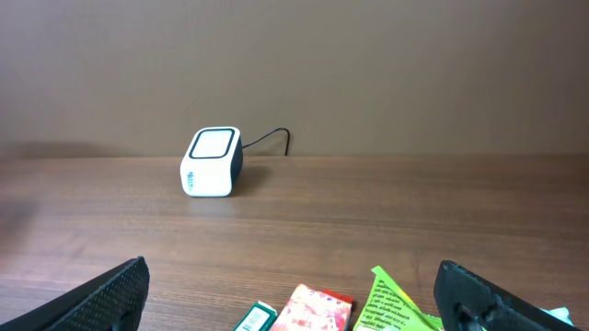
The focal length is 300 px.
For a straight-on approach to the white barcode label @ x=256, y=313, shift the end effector 32 mm left and 161 mm down.
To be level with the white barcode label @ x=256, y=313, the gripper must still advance 115 mm.
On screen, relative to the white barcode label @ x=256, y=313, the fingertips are higher.
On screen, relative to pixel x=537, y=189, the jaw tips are lower.
